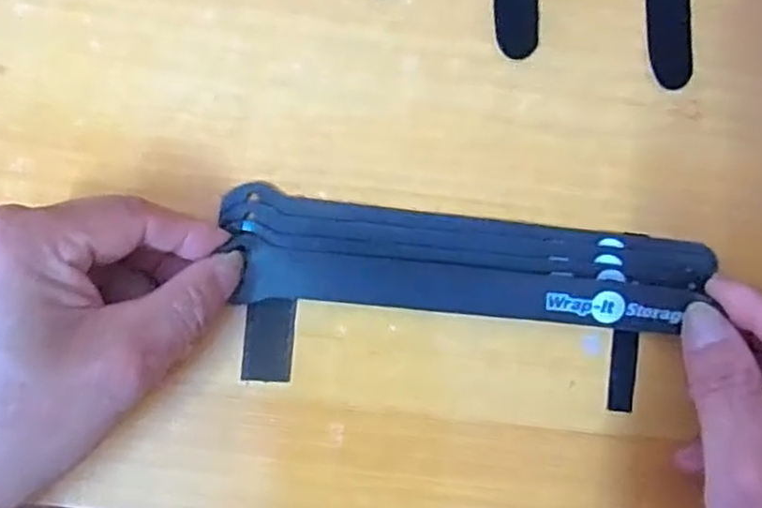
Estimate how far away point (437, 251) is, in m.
0.281
